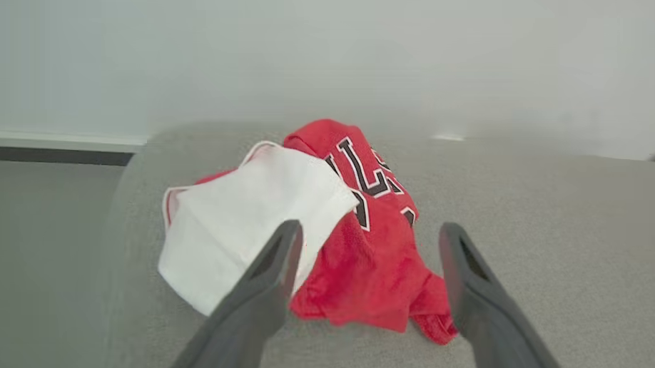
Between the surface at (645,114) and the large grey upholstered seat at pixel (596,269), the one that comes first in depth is the large grey upholstered seat at pixel (596,269).
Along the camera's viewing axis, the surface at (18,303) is 55.8 cm out.
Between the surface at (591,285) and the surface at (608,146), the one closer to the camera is the surface at (591,285).
